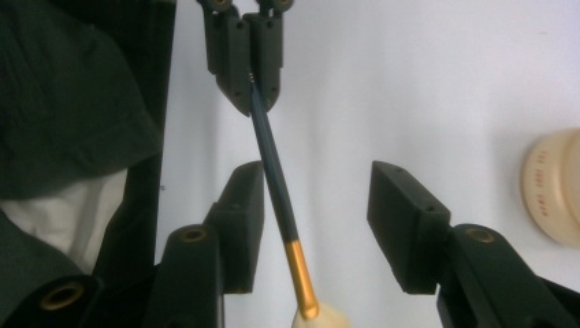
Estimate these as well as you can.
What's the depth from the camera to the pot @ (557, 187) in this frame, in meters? 0.225 meters
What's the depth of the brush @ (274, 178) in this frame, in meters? 0.108 meters
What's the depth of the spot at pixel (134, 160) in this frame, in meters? 0.253 meters
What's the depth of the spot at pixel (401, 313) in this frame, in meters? 0.227 meters
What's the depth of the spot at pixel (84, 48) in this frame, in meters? 0.243 meters
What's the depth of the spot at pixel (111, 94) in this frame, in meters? 0.243 meters
